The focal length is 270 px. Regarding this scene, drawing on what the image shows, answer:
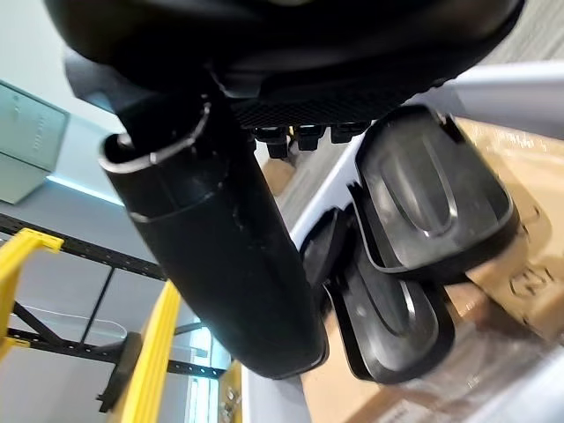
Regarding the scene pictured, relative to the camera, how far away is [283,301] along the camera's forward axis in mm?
84

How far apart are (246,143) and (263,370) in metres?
0.08

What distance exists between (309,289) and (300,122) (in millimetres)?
56

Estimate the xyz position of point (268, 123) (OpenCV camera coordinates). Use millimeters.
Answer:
(-3, -28, 80)

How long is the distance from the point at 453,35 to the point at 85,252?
40.60 inches

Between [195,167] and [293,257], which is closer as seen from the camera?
[195,167]

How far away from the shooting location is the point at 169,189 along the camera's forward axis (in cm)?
6.0

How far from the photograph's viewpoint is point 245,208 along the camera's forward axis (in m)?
0.07

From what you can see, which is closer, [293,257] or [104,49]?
[104,49]

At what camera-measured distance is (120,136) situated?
64 mm

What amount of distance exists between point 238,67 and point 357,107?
33 mm

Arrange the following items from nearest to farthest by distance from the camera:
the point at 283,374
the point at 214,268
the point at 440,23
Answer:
the point at 440,23 → the point at 214,268 → the point at 283,374

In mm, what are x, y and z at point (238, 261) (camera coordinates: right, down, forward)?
(-11, 11, 73)

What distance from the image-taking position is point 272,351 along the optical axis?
0.09 metres

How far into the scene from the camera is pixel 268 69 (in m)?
0.05

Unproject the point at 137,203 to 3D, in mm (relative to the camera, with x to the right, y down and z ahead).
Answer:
(-33, -4, 63)

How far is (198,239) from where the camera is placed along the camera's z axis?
0.07 metres

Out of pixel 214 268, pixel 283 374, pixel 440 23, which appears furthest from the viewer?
pixel 283 374

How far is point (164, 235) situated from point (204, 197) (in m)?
0.01

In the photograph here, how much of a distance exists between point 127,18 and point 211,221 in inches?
1.61

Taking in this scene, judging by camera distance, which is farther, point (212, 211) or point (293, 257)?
point (293, 257)

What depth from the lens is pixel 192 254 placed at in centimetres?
7.0

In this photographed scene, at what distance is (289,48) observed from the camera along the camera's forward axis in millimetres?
50
